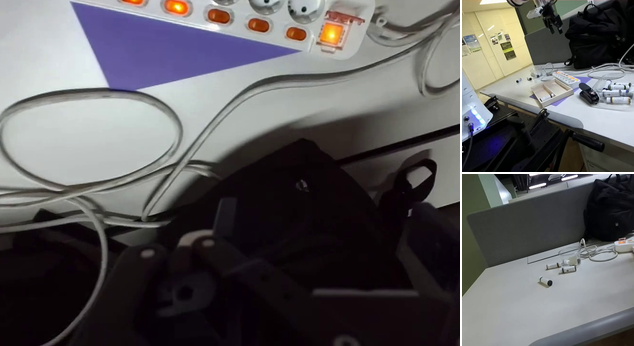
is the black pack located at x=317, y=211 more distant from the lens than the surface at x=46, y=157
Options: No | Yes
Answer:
No
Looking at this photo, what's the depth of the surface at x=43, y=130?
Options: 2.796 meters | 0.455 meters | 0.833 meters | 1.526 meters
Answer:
0.455 meters
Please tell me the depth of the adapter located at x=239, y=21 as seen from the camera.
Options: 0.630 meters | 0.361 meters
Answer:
0.361 meters
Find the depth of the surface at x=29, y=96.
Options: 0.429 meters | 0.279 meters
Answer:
0.429 meters
